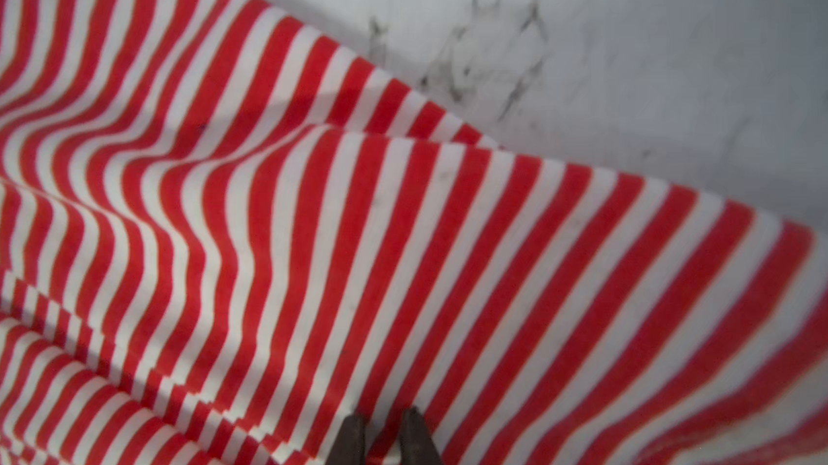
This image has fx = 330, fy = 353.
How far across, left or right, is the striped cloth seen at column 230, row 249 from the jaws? Left: 1.7 inches.
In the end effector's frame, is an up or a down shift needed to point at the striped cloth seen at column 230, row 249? Up.
